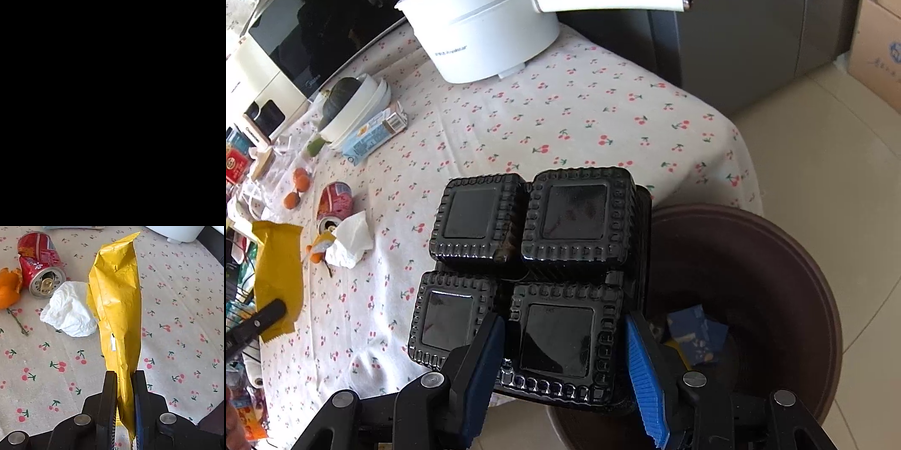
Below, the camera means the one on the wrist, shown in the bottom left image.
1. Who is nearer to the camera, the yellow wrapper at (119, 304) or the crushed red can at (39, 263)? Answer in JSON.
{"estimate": "yellow wrapper"}
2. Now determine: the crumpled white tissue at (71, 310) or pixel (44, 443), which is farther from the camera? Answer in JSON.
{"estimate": "crumpled white tissue at (71, 310)"}
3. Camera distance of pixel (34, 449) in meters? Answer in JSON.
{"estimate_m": 0.066}
